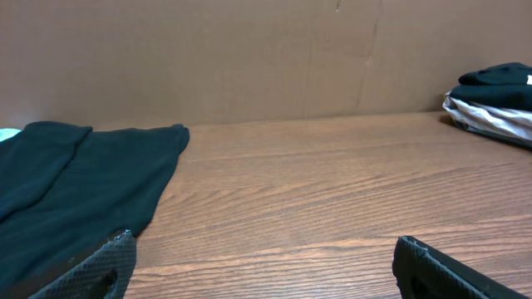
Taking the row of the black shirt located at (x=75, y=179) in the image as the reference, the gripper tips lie below it.
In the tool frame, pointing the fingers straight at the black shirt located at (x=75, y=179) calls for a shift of 0.279 meters to the left and 0.138 meters down.
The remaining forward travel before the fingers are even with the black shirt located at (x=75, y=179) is 0.259 meters.
